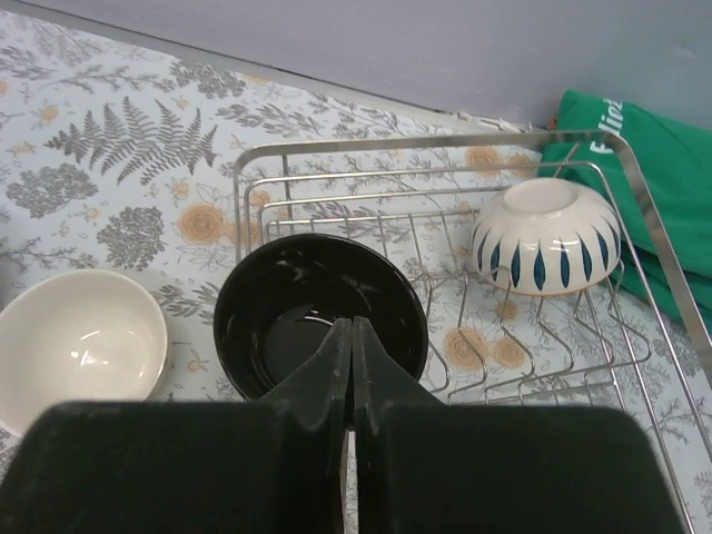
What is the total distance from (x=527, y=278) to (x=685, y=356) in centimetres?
22.2

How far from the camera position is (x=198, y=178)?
413mm

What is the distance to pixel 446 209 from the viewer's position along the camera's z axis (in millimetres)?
433

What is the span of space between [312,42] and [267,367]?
358 mm

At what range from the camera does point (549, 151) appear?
1.418 feet

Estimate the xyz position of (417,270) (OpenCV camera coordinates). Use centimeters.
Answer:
(5.7, -0.1, 40.6)

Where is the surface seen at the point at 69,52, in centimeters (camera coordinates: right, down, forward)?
(-29.7, -22.7, 44.7)

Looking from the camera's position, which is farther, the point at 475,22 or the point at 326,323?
the point at 475,22

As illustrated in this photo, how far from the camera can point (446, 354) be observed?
381 millimetres

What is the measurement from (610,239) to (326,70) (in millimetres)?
342

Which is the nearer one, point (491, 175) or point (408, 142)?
point (408, 142)

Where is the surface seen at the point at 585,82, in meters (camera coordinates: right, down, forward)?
(0.228, -0.188, 0.430)

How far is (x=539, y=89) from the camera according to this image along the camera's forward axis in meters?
0.45

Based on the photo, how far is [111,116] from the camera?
1.398 feet

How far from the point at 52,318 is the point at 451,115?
432 millimetres

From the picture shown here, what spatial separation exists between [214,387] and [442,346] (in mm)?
194

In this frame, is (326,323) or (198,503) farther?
(326,323)

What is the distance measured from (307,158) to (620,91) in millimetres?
318

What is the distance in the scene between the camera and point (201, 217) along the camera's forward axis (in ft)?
1.31

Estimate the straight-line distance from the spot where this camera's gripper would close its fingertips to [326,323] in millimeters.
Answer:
128

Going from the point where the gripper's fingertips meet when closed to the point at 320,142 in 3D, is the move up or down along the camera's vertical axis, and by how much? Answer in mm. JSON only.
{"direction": "up", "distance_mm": 110}

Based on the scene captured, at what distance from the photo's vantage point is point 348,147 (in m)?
0.32

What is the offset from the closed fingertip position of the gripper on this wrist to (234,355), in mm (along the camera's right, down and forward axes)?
(-59, 22, 66)

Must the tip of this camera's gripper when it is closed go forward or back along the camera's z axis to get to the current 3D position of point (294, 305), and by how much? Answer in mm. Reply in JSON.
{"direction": "forward", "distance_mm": 118}

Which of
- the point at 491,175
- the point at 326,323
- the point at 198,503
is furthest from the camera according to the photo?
the point at 491,175

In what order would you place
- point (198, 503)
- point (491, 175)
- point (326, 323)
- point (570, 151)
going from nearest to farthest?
point (198, 503) < point (326, 323) < point (570, 151) < point (491, 175)

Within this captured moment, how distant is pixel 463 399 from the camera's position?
36.9 cm
